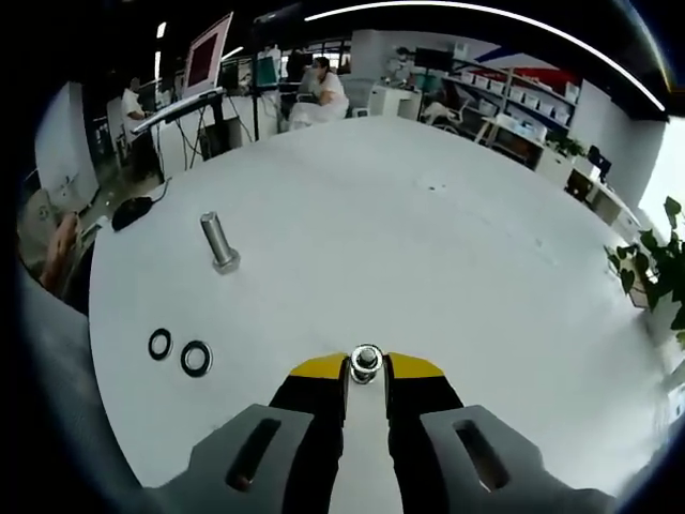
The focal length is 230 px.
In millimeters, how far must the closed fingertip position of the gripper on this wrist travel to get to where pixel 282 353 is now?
88

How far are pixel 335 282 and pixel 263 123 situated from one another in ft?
6.933

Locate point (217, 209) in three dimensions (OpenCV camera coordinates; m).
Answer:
(-0.218, -0.070, 0.297)

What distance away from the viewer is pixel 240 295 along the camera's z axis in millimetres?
201

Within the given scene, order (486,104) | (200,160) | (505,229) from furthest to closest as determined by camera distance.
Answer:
(486,104) > (200,160) > (505,229)

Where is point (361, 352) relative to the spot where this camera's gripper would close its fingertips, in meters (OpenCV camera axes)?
(-0.010, -0.001, -0.010)

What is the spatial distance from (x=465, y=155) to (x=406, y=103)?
132.96 inches

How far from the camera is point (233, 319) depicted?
181mm

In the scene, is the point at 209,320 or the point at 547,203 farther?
the point at 547,203

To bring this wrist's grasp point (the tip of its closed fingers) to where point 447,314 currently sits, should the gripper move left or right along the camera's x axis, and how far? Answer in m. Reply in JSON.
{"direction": "right", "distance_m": 0.076}

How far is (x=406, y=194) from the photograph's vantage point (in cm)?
35.9

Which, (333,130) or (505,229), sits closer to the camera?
(505,229)

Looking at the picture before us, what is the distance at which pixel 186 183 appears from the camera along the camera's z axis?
1.184 ft

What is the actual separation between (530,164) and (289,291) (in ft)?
14.729

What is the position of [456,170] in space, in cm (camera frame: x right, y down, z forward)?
(22.6, -19.5, 46.7)

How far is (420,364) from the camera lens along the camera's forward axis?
0.091m

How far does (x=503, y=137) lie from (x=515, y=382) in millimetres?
4751

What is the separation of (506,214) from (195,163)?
2.054 m

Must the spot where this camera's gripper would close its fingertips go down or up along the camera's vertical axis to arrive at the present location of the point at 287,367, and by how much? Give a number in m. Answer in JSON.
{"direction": "down", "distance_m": 0.034}

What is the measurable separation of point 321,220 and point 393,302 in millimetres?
145

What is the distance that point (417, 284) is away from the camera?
22.9cm

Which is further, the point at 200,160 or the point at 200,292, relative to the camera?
the point at 200,160

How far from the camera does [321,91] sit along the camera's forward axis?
1.747 metres

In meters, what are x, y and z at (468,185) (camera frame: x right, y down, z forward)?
(0.227, -0.143, 0.418)

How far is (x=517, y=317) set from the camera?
20.4cm

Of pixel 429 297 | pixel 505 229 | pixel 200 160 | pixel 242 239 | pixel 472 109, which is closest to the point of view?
pixel 429 297

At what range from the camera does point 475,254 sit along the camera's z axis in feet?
0.888
